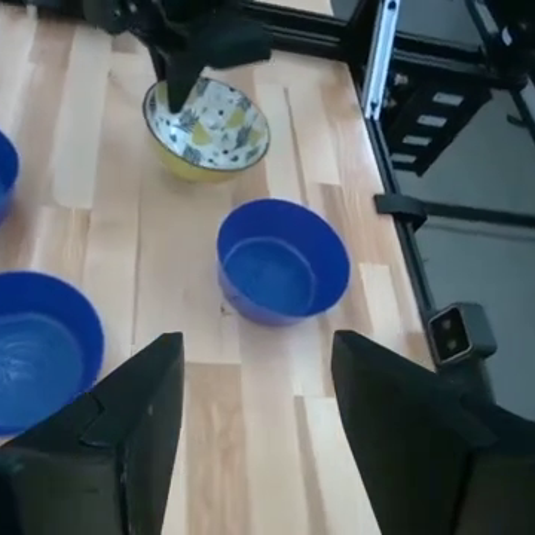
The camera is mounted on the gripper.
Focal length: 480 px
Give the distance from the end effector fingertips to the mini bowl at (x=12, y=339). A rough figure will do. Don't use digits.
twelve inches
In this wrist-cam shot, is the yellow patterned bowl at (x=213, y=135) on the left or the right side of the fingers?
left
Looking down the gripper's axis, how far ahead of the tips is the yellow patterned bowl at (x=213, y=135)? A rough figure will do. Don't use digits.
sixteen inches
